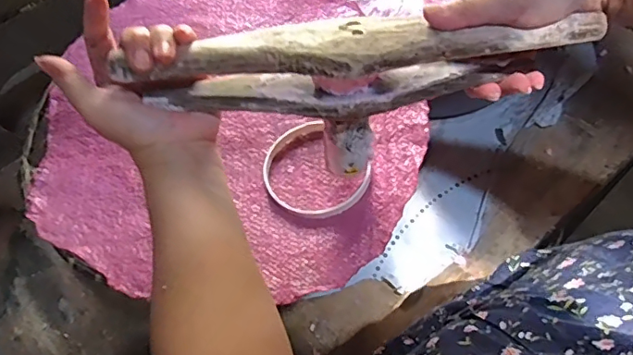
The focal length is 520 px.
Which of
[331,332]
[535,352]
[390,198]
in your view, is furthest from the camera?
[331,332]

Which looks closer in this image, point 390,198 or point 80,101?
point 80,101

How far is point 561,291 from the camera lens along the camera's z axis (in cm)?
29.9

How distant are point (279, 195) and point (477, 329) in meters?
0.198

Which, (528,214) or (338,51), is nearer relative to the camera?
(338,51)

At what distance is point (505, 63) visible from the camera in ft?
1.207

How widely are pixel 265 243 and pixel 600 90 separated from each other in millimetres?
553

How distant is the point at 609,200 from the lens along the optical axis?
1.127 m

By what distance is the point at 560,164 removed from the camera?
0.669m

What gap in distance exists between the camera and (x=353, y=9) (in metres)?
0.518

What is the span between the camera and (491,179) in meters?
0.660

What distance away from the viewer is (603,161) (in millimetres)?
670

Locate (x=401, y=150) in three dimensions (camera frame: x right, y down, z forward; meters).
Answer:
(0.071, -0.023, 0.441)

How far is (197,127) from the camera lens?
1.185ft

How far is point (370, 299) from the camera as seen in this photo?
0.594 meters

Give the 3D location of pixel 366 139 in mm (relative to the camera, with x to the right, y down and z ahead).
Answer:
(38, -29, 390)

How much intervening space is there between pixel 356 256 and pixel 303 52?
6.30 inches

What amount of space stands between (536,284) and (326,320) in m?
0.305

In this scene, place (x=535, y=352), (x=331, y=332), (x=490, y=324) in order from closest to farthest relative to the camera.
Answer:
(x=535, y=352) < (x=490, y=324) < (x=331, y=332)

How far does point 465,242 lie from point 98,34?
455mm

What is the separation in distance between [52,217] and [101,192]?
42 mm

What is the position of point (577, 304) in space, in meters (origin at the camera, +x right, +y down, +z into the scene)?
(0.138, 0.068, 0.278)

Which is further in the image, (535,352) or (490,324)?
(490,324)
